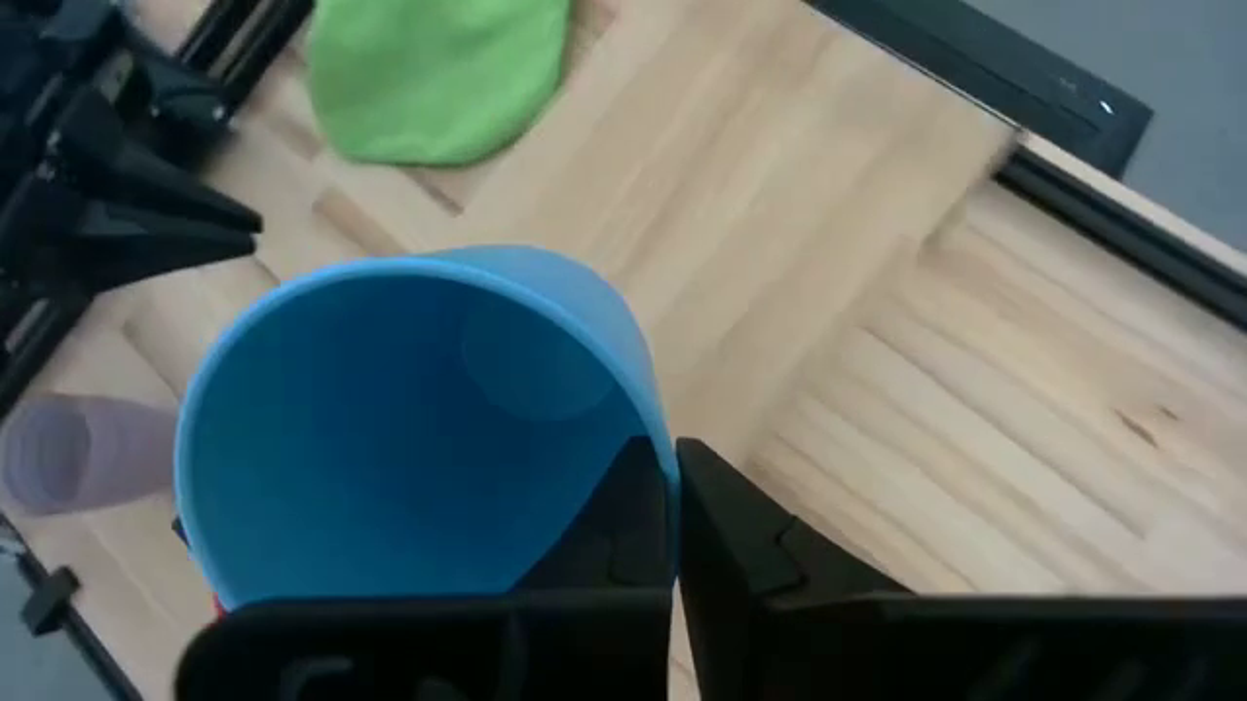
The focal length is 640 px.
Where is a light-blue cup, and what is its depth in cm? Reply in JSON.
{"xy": [421, 396], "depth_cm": 16.4}
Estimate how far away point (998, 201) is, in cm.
42.0
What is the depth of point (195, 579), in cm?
51.9
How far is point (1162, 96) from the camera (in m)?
1.115
